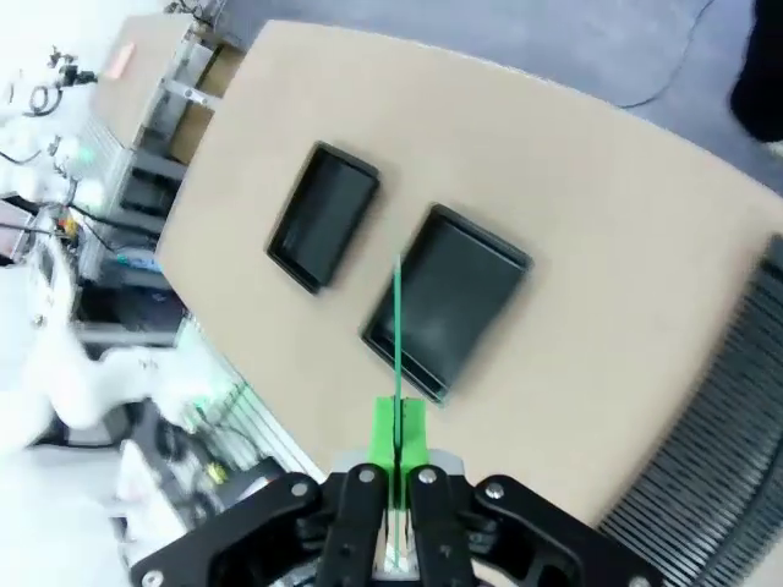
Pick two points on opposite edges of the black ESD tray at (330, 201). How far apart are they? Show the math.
Real span ≈ 18.8 cm
Opposite edges: (291, 276), (351, 155)
Span in the image = √((351 − 291)² + (276 − 155)²) = 135 px
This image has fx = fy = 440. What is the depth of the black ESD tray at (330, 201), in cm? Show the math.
Distance from the camera = focal length × real span / span in the image = 440 × 18.8 / 135 = 61.3 cm
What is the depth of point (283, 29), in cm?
73.6
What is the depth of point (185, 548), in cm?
7.7
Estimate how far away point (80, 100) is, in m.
2.201
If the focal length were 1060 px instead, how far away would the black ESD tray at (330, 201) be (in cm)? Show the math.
Distance from the camera = focal length × real span / span in the image = 1060 × 18.8 / 135 = 147.6 cm
